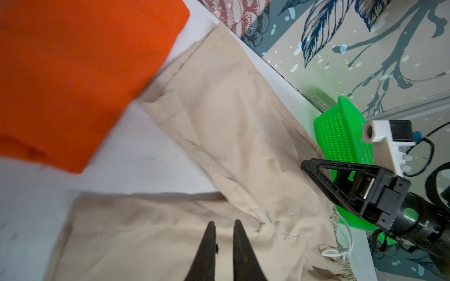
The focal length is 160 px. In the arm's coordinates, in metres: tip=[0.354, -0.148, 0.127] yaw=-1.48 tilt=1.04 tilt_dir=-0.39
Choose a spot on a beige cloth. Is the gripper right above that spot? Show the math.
Beige cloth: at (213, 103)
Going straight down, the gripper lands at: (161, 220)
Error right in the image ≈ 0.066 m
Error up in the image ≈ 0.170 m
Image right, in the arm's axes = (cos(yaw), sin(yaw)) = (cos(-1.48), sin(-1.48)) = (0.091, -0.996)
Image up, in the arm's axes = (-sin(yaw), cos(yaw)) = (0.996, 0.091)
Move = error right × image right + error up × image up = 0.066 × (0.091, -0.996) + 0.170 × (0.996, 0.091) = (0.175, -0.050) m
Target = tip + move = (0.354, -0.148) + (0.175, -0.050) = (0.529, -0.198) m
Length of the move = √(0.175² + (-0.050)²) = 0.182 m
Lined up (within 0.02 m)? 0.182 ≥ 0.02, so no
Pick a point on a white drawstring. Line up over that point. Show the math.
White drawstring: at (331, 252)
Going straight down, the gripper lands at: (161, 220)
Error right in the image ≈ 0.360 m
Error up in the image ≈ -0.070 m
Image right, in the arm's axes = (cos(yaw), sin(yaw)) = (cos(-1.48), sin(-1.48)) = (0.091, -0.996)
Image up, in the arm's axes = (-sin(yaw), cos(yaw)) = (0.996, 0.091)
Move = error right × image right + error up × image up = 0.360 × (0.091, -0.996) + (-0.070) × (0.996, 0.091) = (-0.037, -0.365) m
Target = tip + move = (0.354, -0.148) + (-0.037, -0.365) = (0.317, -0.513) m
Length of the move = √((-0.037)² + (-0.365)²) = 0.367 m
Lined up before the move (within 0.02 m)? 0.367 ≥ 0.02, so no
